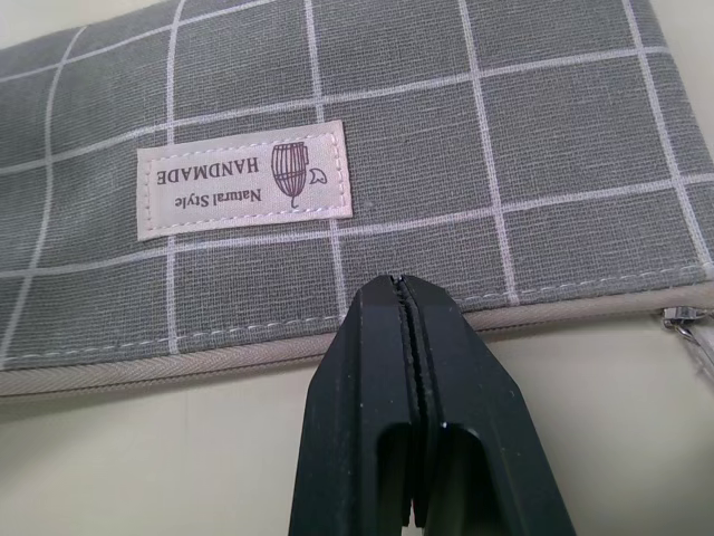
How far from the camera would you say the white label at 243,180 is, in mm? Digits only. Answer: 110
